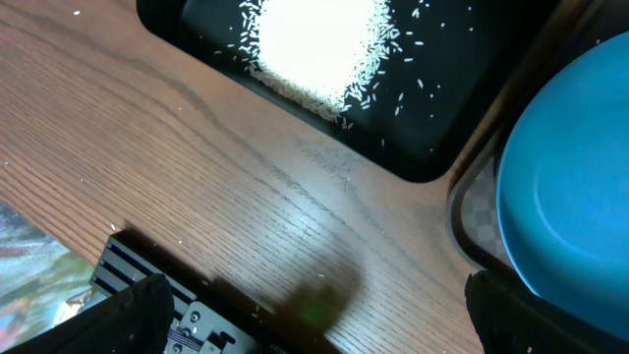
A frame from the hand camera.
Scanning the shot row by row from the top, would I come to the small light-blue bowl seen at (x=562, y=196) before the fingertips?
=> yes
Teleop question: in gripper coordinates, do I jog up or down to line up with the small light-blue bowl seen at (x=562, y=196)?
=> down
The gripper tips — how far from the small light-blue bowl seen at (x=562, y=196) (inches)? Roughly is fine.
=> 9 in
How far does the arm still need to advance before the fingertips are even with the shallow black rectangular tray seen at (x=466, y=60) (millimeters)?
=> 186 mm
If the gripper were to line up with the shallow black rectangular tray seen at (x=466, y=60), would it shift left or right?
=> right
